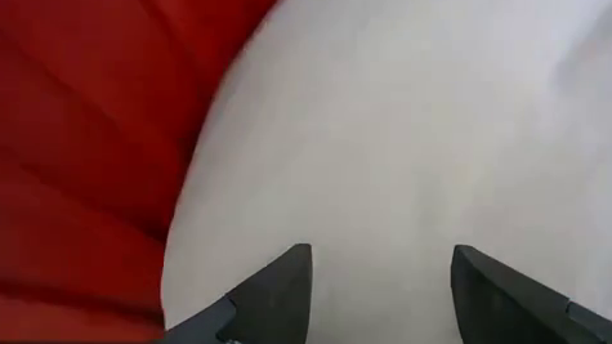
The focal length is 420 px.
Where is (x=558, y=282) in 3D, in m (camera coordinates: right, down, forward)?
(0.069, 0.030, 0.108)

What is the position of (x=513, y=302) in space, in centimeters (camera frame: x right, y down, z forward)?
(3.6, 2.3, 6.9)

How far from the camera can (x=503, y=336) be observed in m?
0.073

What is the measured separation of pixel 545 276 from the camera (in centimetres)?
11.0

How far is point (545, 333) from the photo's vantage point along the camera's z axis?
0.060 meters

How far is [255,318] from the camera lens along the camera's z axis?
0.217ft

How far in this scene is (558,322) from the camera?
6.1cm

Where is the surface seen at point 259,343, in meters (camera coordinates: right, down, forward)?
(-0.007, 0.026, 0.063)

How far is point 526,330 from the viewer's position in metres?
0.065

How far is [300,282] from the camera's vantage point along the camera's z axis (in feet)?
0.297

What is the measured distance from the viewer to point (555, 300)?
0.225ft

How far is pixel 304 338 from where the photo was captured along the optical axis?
0.305 ft
